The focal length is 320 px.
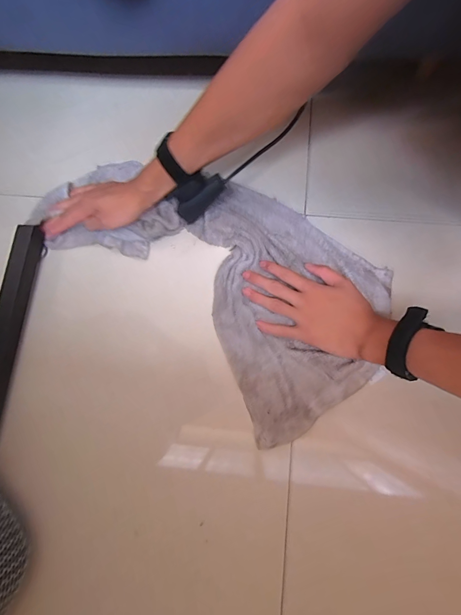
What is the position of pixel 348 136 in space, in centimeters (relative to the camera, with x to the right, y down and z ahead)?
(17.3, -25.2, 46.4)

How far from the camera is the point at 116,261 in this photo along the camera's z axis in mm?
474

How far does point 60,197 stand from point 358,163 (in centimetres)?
43.9

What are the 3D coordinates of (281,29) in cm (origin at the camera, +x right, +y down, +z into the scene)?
(4.0, -22.2, 25.1)

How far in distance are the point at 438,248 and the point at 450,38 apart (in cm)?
26.4

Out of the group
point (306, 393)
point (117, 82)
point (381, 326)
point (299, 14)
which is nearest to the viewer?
point (299, 14)

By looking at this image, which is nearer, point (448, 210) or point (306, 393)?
point (306, 393)

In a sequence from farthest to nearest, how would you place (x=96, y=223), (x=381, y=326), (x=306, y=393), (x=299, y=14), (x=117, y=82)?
(x=117, y=82) → (x=96, y=223) → (x=306, y=393) → (x=381, y=326) → (x=299, y=14)

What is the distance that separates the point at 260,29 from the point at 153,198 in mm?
213

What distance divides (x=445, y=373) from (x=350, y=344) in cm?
11.9

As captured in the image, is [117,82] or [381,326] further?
[117,82]

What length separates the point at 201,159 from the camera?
0.36m

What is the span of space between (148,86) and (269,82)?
0.33m

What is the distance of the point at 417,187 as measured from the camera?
1.497ft

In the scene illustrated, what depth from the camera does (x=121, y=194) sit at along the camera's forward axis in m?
0.41

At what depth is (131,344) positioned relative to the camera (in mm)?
498

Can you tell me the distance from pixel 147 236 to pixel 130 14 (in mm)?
248

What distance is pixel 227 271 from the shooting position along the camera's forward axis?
0.42m

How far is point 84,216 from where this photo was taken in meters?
0.43

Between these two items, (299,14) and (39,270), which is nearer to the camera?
(299,14)

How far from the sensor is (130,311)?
1.631 feet

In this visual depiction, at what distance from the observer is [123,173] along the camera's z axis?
0.47 meters

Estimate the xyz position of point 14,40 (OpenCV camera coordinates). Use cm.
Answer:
(-27.7, -34.3, 40.5)
